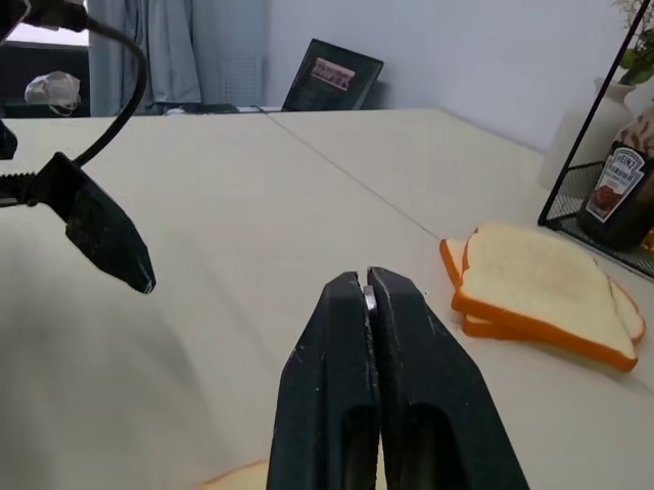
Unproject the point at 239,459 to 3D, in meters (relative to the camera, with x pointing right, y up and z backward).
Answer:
(-0.037, -0.095, -0.177)

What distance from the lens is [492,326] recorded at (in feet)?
0.886

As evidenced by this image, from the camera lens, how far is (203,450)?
0.179 meters

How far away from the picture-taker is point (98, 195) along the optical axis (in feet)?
0.614

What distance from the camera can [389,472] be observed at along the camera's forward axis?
67mm

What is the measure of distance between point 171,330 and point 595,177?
473mm

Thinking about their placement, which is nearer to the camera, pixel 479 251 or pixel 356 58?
pixel 479 251

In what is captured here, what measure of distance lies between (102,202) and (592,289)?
324mm

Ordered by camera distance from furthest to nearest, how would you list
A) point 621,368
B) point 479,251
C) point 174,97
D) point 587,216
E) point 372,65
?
1. point 174,97
2. point 372,65
3. point 587,216
4. point 479,251
5. point 621,368

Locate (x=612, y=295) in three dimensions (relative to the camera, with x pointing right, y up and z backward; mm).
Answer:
(215, -37, -296)

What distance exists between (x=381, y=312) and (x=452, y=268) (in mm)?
259

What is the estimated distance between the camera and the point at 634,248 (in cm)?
40.4

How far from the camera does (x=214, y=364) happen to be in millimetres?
220

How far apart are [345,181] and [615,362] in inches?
12.00

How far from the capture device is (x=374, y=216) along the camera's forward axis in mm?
400

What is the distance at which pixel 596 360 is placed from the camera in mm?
265

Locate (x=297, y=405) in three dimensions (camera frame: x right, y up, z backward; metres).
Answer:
(-0.004, -0.025, -0.062)

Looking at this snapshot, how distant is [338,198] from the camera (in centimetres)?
42.5

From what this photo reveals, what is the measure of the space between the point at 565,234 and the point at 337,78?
77.2 cm

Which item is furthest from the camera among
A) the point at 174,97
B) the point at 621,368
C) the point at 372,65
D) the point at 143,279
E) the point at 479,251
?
the point at 174,97

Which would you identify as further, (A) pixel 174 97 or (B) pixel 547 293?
(A) pixel 174 97

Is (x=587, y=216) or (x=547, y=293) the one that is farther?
(x=587, y=216)

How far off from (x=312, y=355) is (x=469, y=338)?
8.94 inches
